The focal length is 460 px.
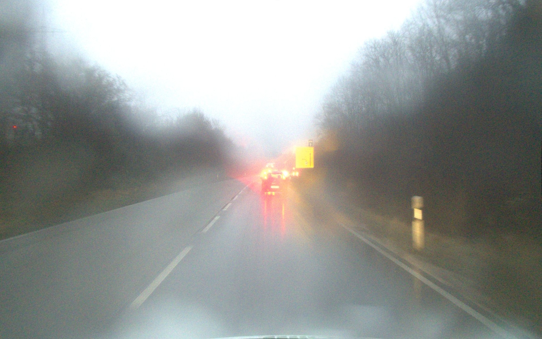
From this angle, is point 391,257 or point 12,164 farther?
point 12,164

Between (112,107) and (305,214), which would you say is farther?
(305,214)

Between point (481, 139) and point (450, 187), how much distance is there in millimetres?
2108

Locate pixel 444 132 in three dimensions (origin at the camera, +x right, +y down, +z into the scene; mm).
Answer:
(7095, -1388, 19110)

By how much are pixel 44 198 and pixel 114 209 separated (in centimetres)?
398

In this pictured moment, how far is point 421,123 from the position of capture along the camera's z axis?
21.9 m

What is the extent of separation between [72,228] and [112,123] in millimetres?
21353

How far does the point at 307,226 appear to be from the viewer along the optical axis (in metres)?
57.5

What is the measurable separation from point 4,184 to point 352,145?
27.8m

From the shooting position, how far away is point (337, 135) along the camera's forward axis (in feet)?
188

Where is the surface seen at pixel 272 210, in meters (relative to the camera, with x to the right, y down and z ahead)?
(-0.18, 2.59, 28.11)

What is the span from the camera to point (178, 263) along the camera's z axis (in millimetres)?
7454

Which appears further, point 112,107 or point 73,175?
point 112,107

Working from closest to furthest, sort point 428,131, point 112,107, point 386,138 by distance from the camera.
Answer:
point 428,131
point 112,107
point 386,138

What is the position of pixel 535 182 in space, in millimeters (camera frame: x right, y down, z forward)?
(6789, 403, 11884)

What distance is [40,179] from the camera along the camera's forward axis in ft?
67.5

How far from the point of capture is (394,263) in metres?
7.60

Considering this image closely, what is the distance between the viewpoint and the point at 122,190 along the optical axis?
26.3 metres

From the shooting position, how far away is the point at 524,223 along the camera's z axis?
1269cm

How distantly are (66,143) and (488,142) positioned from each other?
794 inches

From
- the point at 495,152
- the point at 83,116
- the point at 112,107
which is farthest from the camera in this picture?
the point at 112,107

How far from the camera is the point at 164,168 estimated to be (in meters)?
45.8

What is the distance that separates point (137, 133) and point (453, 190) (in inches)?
1081
